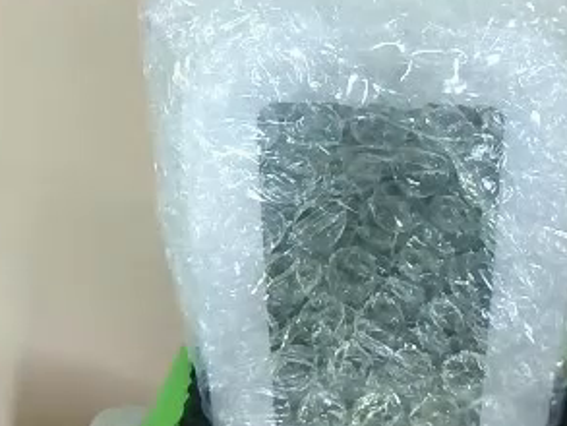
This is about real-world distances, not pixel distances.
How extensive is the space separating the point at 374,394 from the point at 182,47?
65 mm

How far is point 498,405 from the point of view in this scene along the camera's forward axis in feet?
0.38

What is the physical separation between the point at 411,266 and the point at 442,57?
0.107 ft

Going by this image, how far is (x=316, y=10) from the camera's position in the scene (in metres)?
0.10

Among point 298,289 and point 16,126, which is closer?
point 298,289

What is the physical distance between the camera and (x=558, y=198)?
0.327 ft

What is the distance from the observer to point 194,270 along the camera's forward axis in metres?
0.12

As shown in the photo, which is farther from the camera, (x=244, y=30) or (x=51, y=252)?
(x=51, y=252)

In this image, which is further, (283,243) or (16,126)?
(16,126)

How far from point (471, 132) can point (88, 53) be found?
345 millimetres

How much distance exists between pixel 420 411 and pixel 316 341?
0.073ft

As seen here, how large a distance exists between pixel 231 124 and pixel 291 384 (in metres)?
0.05

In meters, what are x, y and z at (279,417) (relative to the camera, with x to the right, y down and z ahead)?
(-0.001, 0.036, 0.122)

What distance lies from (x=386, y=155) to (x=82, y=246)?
373 mm

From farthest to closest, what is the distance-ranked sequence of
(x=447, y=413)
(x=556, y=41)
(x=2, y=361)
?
(x=2, y=361)
(x=447, y=413)
(x=556, y=41)

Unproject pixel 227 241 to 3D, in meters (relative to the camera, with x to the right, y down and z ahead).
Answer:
(-0.009, 0.005, 0.112)

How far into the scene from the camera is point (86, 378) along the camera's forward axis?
18.85 inches

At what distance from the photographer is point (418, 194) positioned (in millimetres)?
103

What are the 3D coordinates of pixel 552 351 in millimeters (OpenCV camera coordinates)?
(44, 24, 109)

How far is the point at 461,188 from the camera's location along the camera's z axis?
10.2 cm

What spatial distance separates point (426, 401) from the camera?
0.12 m

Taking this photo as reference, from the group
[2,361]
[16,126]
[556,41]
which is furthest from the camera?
[2,361]

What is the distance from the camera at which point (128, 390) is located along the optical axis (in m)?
0.48
